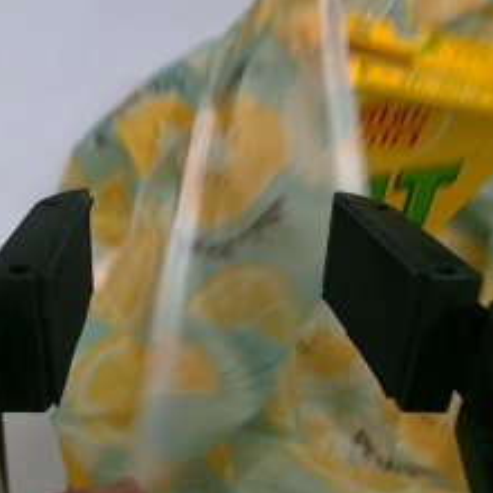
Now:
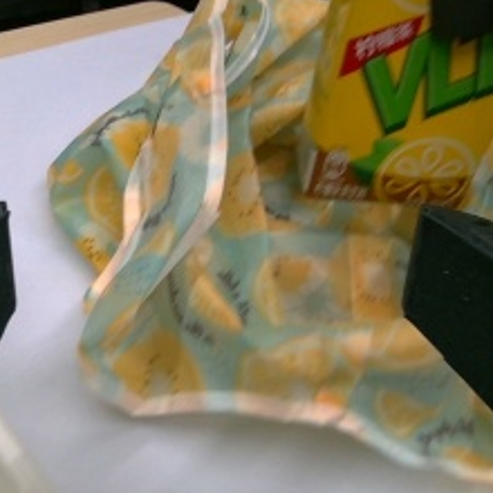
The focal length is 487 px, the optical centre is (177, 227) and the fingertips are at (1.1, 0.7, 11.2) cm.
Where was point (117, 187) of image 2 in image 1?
[125, 203]
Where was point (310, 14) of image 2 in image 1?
[451, 1]
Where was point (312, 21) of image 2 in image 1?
[450, 11]
